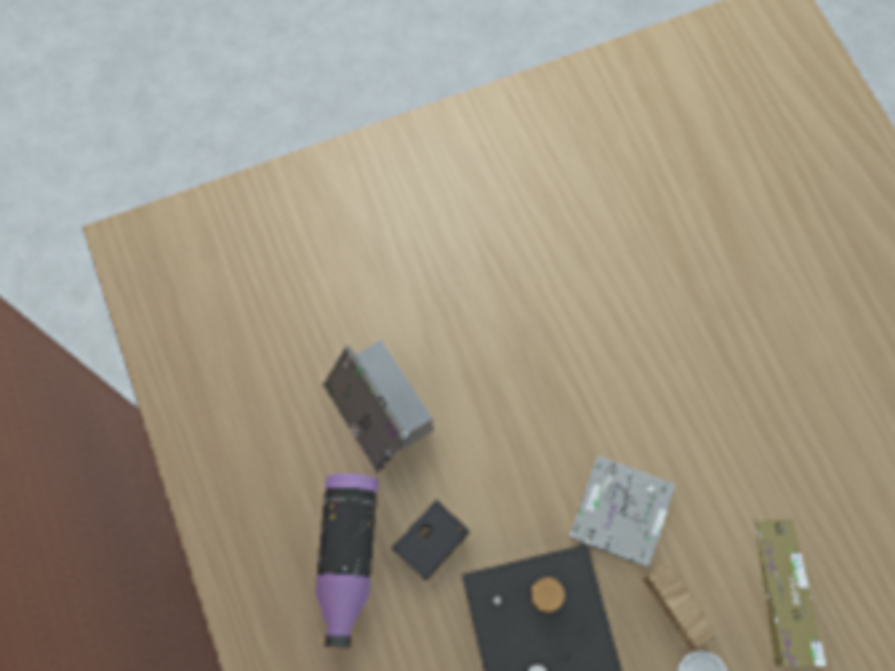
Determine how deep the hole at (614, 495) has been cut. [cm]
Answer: 0.7 centimetres
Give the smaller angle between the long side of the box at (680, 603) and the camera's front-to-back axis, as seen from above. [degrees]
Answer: 29 degrees
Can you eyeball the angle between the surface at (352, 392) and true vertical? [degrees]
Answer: 30 degrees
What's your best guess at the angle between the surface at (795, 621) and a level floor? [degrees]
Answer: 12 degrees
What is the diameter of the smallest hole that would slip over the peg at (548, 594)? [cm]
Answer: 3.6 centimetres
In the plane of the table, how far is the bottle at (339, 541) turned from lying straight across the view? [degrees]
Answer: 87 degrees
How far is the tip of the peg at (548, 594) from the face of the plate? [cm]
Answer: 1.8 centimetres
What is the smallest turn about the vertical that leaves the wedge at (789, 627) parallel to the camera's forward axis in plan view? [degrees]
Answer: 1 degree
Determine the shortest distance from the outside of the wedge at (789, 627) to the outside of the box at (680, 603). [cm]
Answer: 7.1 centimetres
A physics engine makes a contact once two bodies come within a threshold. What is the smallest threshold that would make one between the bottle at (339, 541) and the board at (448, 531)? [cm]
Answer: 2.1 centimetres
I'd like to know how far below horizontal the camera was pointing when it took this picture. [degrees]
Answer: 70 degrees
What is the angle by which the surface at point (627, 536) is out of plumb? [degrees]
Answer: 89 degrees
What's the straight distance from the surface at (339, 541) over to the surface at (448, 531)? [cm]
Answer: 13.0 centimetres
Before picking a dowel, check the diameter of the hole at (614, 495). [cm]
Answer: 2.8 centimetres
